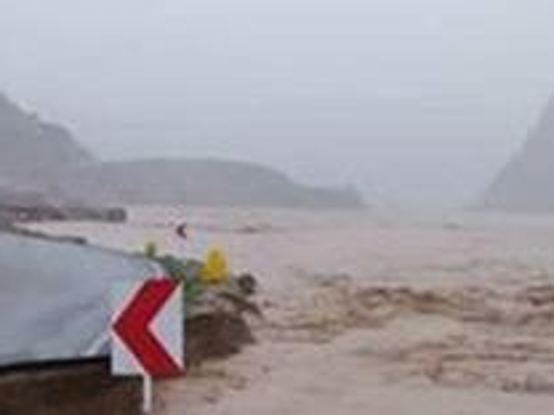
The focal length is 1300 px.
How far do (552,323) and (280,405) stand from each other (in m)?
17.0

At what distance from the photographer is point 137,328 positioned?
9.61 metres

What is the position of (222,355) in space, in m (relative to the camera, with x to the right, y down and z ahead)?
(-1.03, 2.81, 24.62)

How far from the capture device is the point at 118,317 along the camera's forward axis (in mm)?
9584

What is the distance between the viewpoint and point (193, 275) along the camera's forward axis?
32511 millimetres

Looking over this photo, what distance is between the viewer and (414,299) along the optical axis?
134 feet

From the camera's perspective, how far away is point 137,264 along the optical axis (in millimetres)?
36700

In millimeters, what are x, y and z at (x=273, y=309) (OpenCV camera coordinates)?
(-120, 2793, 35469)

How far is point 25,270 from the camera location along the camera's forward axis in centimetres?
3341

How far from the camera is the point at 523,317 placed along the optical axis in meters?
36.4

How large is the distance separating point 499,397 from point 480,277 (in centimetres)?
3055

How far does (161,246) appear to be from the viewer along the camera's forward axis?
62.7 metres

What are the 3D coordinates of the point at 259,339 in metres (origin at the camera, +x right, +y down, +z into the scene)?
(-0.38, 2.85, 28.16)

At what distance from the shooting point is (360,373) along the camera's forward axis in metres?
24.5

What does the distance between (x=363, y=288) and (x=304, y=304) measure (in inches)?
275
